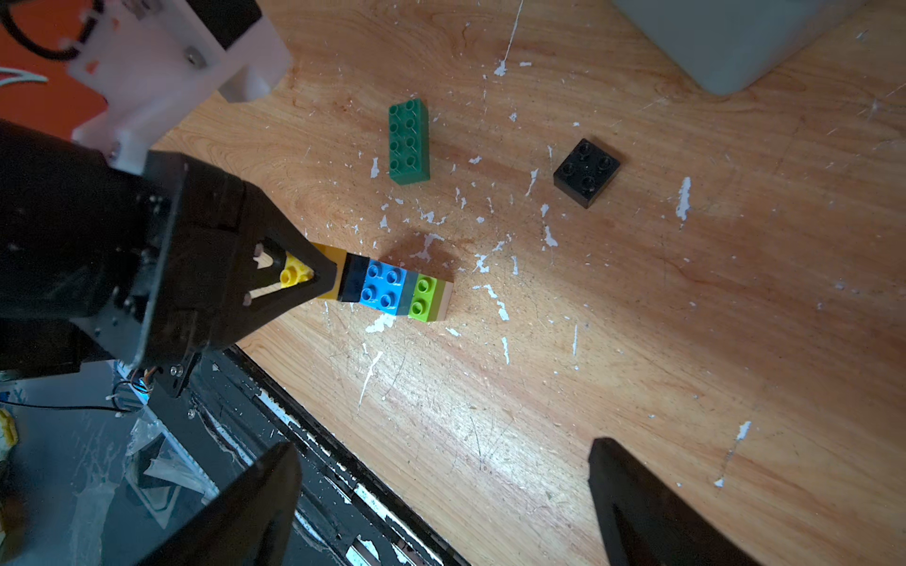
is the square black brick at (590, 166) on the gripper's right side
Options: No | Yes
Yes
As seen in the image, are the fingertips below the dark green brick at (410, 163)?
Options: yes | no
yes
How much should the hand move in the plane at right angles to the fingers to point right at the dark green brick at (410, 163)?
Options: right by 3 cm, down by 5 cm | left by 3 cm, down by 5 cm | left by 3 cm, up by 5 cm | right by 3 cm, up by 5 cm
left by 3 cm, up by 5 cm
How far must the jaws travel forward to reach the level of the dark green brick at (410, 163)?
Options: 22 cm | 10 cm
22 cm
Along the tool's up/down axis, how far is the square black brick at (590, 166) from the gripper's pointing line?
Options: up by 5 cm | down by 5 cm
up by 5 cm
